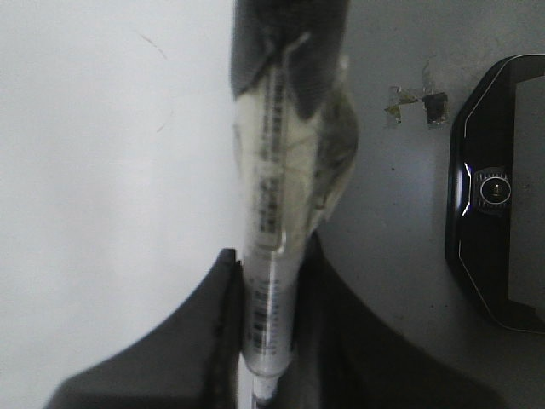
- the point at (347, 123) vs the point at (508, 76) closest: the point at (347, 123)
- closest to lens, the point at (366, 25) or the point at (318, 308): the point at (318, 308)
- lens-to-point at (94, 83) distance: 11 inches
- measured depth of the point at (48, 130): 10 inches
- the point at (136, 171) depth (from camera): 11 inches
